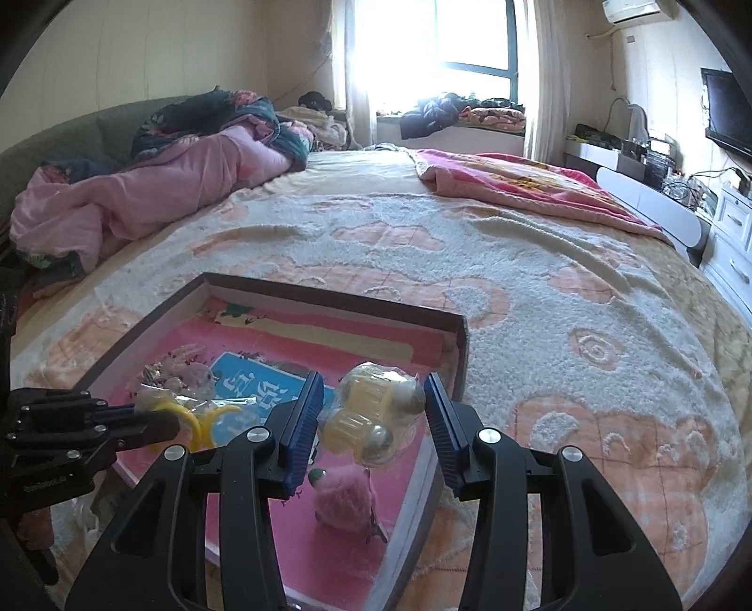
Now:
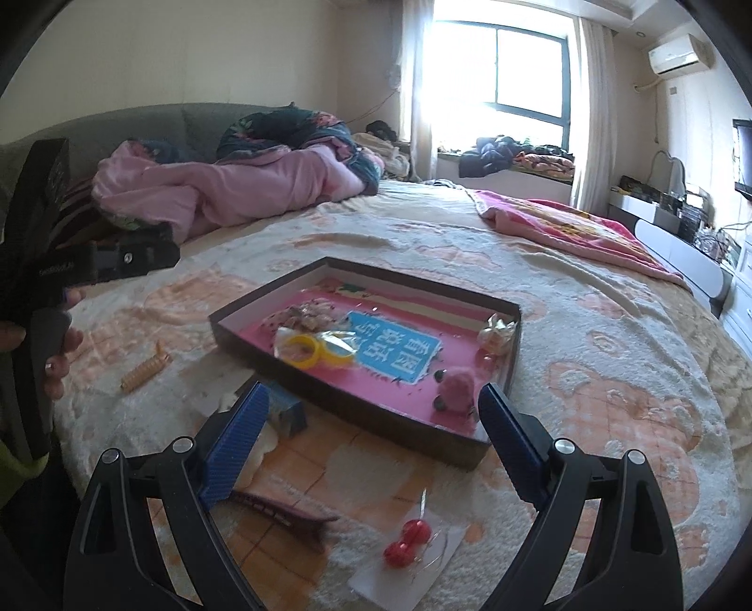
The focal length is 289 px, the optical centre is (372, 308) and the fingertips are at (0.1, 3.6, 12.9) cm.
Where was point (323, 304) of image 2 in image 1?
[180, 358]
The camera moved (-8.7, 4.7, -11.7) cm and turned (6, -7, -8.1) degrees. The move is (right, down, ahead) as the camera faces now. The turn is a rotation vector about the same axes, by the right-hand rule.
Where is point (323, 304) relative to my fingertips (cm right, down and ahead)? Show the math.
Same point in image 1: (180, 358)
Lens distortion: too large to triangulate
Estimated depth ≈ 34.1 cm
Right of the camera = (x - centre x) · depth / focal length = (323 - 372) · 34.1 / 289 = -5.8 cm
Down from the camera = (y - centre y) · depth / focal length = (304 - 308) · 34.1 / 289 = -0.5 cm
Offset = (right, down, depth) - fingertips = (-5.8, -0.5, 34.1) - (0.1, 3.6, 12.9) = (-5.9, -4.1, 21.2) cm
If I closed now, would that point be between the fingertips? no
